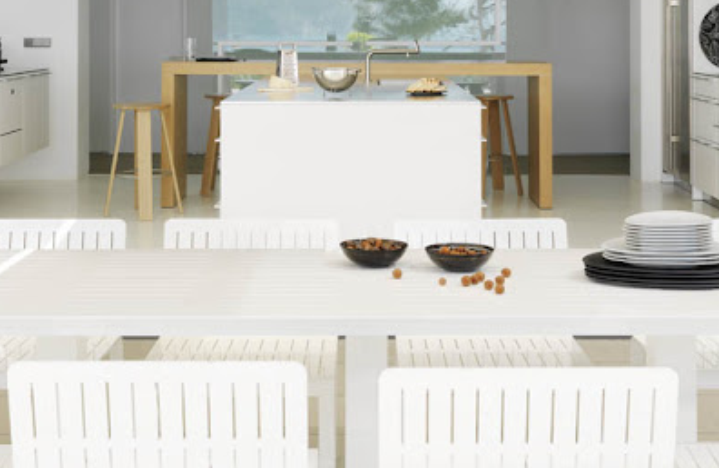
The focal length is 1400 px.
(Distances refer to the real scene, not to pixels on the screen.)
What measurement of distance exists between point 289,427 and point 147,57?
38.5 ft

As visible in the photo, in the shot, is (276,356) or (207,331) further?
(276,356)

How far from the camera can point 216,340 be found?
3.74m

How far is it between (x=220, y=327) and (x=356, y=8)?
8.95m

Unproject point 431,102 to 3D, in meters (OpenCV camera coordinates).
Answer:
(0.34, -0.62, 6.60)

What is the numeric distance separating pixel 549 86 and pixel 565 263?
7.20 m

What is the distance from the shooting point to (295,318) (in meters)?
2.61

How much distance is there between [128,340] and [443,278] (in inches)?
121

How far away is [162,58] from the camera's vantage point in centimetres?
1348

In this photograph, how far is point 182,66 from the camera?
10.2m

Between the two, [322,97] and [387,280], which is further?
[322,97]

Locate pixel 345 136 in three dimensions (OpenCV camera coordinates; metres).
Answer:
(-0.06, -0.46, 6.59)

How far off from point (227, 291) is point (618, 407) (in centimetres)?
104

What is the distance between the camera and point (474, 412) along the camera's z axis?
210cm

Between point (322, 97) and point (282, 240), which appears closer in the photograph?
point (282, 240)

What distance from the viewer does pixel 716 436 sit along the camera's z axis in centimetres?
434

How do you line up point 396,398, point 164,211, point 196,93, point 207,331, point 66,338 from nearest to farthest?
point 396,398 < point 207,331 < point 66,338 < point 164,211 < point 196,93

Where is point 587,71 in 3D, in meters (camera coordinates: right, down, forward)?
(2.26, -1.61, 13.86)

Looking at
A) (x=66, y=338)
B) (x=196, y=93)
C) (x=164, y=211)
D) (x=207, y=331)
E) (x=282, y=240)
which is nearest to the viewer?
(x=207, y=331)

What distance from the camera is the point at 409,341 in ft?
12.1

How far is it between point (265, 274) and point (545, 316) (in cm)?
74

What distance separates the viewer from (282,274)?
3111 millimetres

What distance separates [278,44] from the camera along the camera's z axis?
11.0 metres
